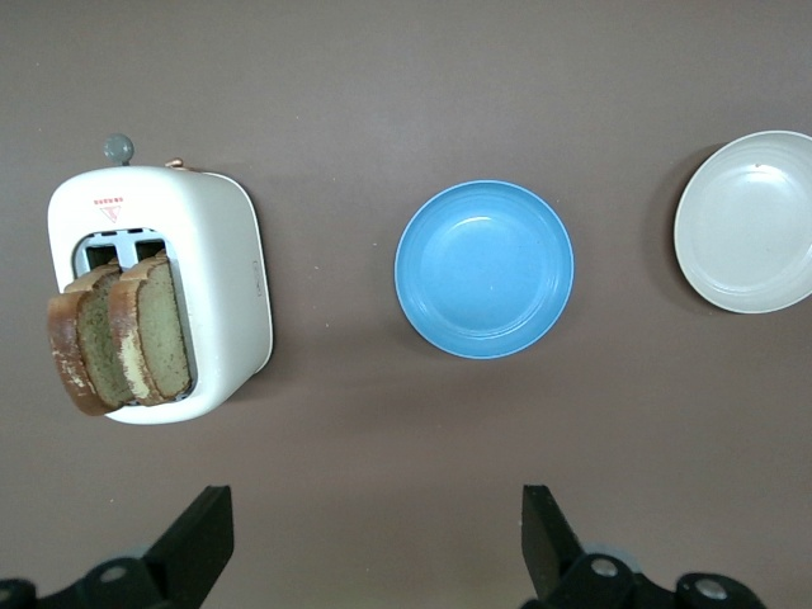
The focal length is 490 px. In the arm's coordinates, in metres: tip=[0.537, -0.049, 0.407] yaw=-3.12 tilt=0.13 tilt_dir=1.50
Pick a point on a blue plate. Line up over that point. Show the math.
Blue plate: pixel (484, 260)
Spot straight below the gripper: (405, 288)
Gap right in the image ≈ 0.090 m
Gap up in the image ≈ 0.029 m
Image right, in the arm's axes = (cos(yaw), sin(yaw)) = (cos(-3.12), sin(-3.12)) = (-1.000, -0.022)
Image up, in the arm's axes = (-sin(yaw), cos(yaw)) = (0.022, -1.000)
Move = gap right × image right + gap up × image up = 0.090 × (-1.000, -0.022) + 0.029 × (0.022, -1.000) = (-0.089, -0.031) m
New position = tip + move = (0.537, -0.049) + (-0.089, -0.031) = (0.448, -0.080) m
Length of the move = √((-0.089)² + (-0.031)²) = 0.094 m
Lined up before the move (within 0.02 m)? 0.094 ≥ 0.02, so no
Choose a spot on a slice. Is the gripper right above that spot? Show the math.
Slice: pixel (145, 322)
Spot straight below the gripper: (405, 288)
Gap right in the image ≈ -0.189 m
Gap up in the image ≈ 0.012 m (measured parallel to the ground, though from here the point appears below the landing spot)
Image right, in the arm's axes = (cos(yaw), sin(yaw)) = (cos(-3.12), sin(-3.12)) = (-1.000, -0.022)
Image up, in the arm's axes = (-sin(yaw), cos(yaw)) = (0.022, -1.000)
Move = gap right × image right + gap up × image up = -0.189 × (-1.000, -0.022) + 0.012 × (0.022, -1.000) = (0.189, -0.008) m
New position = tip + move = (0.537, -0.049) + (0.189, -0.008) = (0.726, -0.057) m
Length of the move = √(0.189² + (-0.008)²) = 0.189 m
Lined up (within 0.02 m)? 0.189 ≥ 0.02, so no
